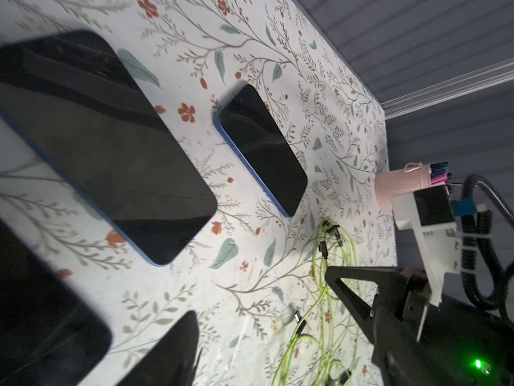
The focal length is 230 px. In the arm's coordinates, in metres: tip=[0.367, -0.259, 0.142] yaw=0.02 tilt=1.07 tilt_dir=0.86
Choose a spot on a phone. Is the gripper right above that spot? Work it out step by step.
Phone: pixel (245, 124)
Going straight down, the gripper lands at: (158, 290)
Offset right in the image: about 0.063 m
Offset up in the image: about 0.148 m
Image right, in the arm's axes = (cos(yaw), sin(yaw)) = (cos(0.02), sin(0.02)) = (1.000, 0.020)
Image up, in the arm's axes = (-sin(yaw), cos(yaw)) = (-0.020, 1.000)
Move = offset right * image right + offset up * image up = 0.063 * (1.000, 0.020) + 0.148 * (-0.020, 1.000) = (0.060, 0.149) m
Target = tip + move = (0.367, -0.259) + (0.060, 0.149) = (0.427, -0.110) m
Length of the move = sqrt(0.060^2 + 0.149^2) = 0.161 m
Lined up (within 0.02 m)? 0.161 >= 0.02, so no
